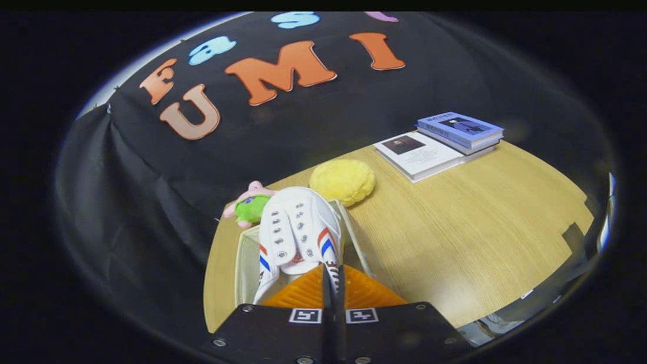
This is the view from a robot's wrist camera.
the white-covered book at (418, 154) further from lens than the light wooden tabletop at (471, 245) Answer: Yep.
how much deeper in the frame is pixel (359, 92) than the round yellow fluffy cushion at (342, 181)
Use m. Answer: 0.275 metres.
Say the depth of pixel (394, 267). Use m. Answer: 0.294 metres.
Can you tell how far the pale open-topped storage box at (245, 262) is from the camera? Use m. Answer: 0.268 metres.
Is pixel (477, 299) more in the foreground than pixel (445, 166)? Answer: Yep.
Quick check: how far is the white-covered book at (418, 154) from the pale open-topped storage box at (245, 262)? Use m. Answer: 0.542 metres.
